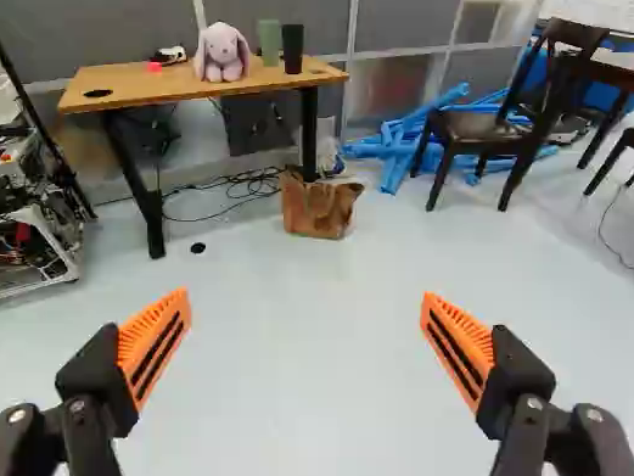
Find the distance between the spot at pixel <236, 354> and the brown bag near <318, 210>.
=> 0.72 meters
how far behind the brown bag near <318, 210>, depth-wise, is the spot at pixel <404, 44>?
=> 0.54 meters
Which one's further back, the spot at pixel <343, 98> or the spot at pixel <82, 276>?
=> the spot at pixel <343, 98>
Find the depth of the spot at pixel <505, 72>.
=> 2.50 meters
Between the spot at pixel <404, 44> and the spot at pixel <82, 276>, what's the distance?
=> 2.29 meters
How do the spot at pixel <236, 354> and the spot at pixel <392, 91> compare, which is closer to the camera?
=> the spot at pixel <236, 354>
I want to know how far the spot at pixel <270, 238> is from the camera.
=> 1.49 meters
